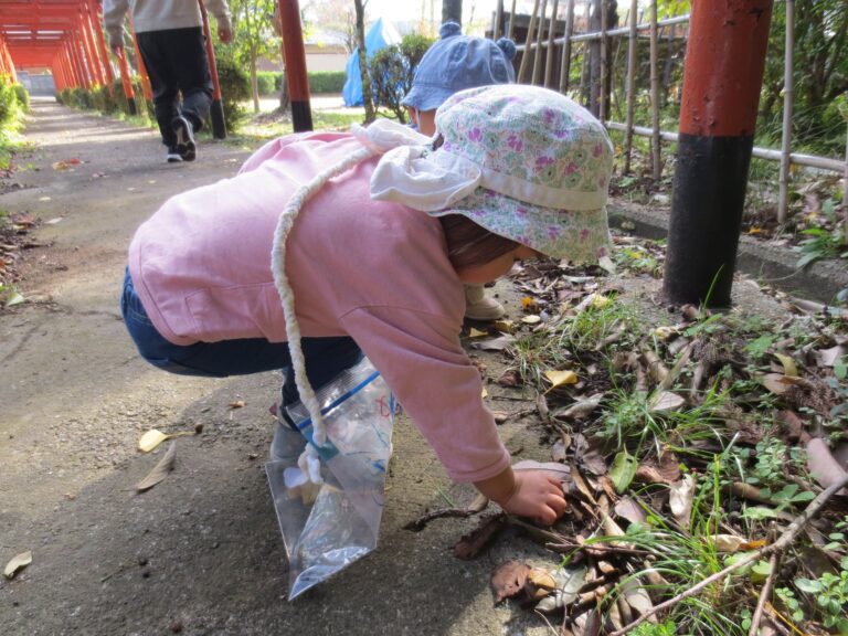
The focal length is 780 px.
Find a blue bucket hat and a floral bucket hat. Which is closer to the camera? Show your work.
Blue bucket hat: at (459, 67), depth ≈ 142.9 cm
Floral bucket hat: at (512, 170), depth ≈ 72.3 cm
Compare the depths: 72.3 < 142.9
Answer: floral bucket hat
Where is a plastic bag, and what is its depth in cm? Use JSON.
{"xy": [342, 476], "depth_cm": 87.3}
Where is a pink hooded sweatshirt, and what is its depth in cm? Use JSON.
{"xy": [328, 285], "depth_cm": 77.2}
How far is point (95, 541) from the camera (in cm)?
88.4
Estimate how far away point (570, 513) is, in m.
0.896
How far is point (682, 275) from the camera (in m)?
1.300
